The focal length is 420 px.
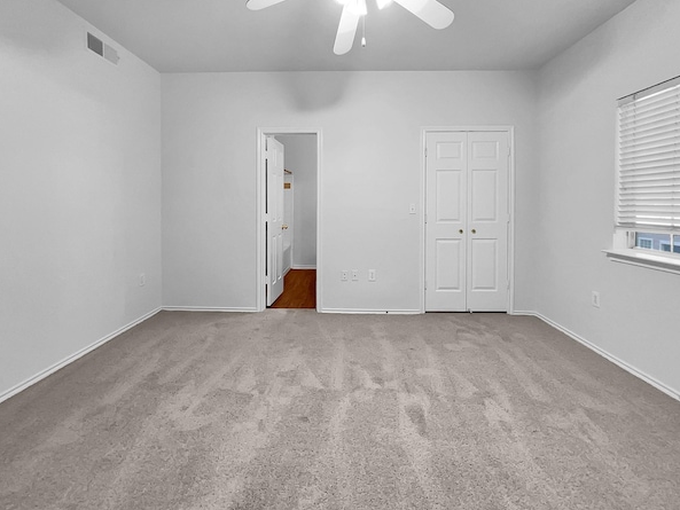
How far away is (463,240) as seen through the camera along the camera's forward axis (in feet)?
15.2

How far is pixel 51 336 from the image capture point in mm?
2886

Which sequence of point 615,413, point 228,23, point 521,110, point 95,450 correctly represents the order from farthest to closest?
point 521,110 → point 228,23 → point 615,413 → point 95,450

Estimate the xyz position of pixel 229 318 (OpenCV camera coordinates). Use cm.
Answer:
(-116, 66, 440)

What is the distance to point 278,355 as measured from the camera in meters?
3.26

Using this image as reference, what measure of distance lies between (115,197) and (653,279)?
4.23m

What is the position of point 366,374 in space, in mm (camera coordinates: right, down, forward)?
(182, 823, 2890)

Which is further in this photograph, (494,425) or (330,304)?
(330,304)

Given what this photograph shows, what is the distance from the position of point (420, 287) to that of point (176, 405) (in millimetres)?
2949

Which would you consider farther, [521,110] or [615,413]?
[521,110]

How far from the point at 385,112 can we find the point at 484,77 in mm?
1101

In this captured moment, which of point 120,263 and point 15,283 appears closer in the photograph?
point 15,283

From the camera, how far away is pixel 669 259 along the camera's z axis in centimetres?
267

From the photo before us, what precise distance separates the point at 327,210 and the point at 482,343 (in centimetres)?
211

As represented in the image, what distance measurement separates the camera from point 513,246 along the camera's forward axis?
4.59 m

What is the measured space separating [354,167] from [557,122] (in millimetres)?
2024

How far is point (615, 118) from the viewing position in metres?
3.20

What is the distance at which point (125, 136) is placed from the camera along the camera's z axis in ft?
12.7

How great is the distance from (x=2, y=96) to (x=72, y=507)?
231 cm

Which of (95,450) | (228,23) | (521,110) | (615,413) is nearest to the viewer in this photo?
(95,450)

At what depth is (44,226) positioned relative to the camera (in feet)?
9.19

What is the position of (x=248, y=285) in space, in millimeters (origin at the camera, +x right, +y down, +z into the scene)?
(-1026, 346, 4673)

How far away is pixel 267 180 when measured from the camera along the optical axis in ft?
15.5
